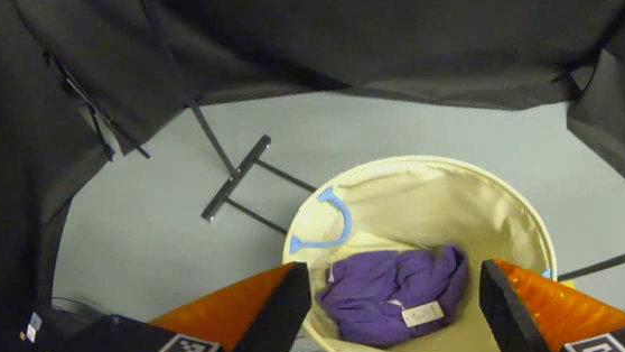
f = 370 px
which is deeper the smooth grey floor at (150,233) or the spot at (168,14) The smooth grey floor at (150,233)
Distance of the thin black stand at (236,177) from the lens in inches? 36.1 in
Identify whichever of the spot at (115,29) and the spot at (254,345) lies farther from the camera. The spot at (115,29)
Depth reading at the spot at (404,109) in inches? 37.3 in
